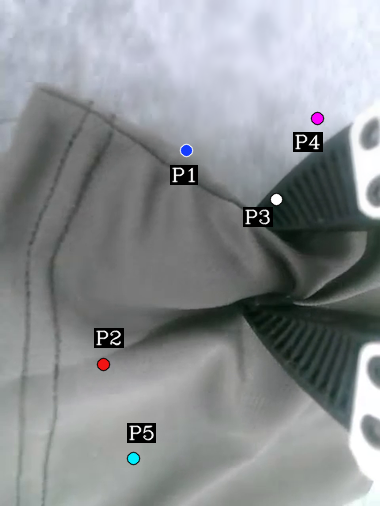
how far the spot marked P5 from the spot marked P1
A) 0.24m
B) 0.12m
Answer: B
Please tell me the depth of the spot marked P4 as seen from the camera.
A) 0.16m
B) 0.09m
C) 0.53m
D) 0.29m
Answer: A
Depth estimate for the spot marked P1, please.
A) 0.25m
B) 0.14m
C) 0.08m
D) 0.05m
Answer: B
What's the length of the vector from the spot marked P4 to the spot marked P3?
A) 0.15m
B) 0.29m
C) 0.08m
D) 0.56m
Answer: C
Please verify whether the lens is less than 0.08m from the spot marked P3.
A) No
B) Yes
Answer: A
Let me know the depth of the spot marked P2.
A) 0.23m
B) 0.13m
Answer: B
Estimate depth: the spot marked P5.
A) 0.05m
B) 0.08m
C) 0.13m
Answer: C
